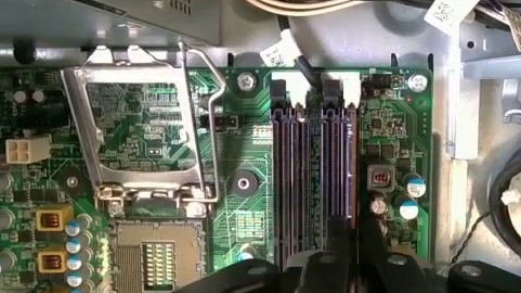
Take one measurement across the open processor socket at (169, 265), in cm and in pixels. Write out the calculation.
True span: about 3.9 cm
Edge pixels: (115, 265), (204, 265)
Apparent span = 204 - 115 = 89 px
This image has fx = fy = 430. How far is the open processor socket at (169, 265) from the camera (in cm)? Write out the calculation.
Distance from the camera = focal length * true span / apparent span = 430 * 3.9 / 89 = 18.8 cm
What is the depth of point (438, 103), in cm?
18.9
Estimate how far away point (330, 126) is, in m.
0.16
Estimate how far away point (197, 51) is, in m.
0.15
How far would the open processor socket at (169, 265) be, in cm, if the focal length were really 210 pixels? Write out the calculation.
Distance from the camera = focal length * true span / apparent span = 210 * 3.9 / 89 = 9.2 cm
